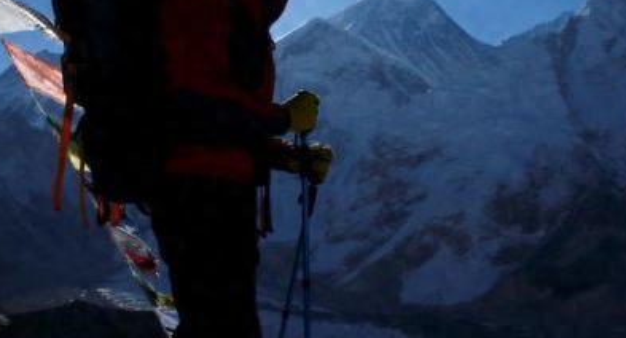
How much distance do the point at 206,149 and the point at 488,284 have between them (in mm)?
72035

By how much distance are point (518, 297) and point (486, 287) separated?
4656 millimetres

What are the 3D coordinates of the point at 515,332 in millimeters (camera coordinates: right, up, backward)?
(13930, -11258, -54731)

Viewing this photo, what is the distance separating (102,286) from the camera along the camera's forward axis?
7791 cm

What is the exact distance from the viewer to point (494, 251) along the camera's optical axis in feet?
247

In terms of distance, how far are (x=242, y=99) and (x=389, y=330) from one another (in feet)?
174

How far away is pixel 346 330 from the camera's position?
5510 cm

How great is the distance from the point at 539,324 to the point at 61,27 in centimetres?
6251

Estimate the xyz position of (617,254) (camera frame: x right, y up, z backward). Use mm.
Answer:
(25995, -7276, -67039)

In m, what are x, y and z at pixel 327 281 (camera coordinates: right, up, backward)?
(1.54, -10.96, -79.93)

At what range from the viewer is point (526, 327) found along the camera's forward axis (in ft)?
191

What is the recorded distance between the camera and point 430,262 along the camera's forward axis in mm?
77014

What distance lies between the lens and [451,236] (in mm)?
77993

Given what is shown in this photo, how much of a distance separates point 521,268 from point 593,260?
22.2ft

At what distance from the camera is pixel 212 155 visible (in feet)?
10.0

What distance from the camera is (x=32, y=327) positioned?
2541 cm

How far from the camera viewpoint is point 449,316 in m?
64.5
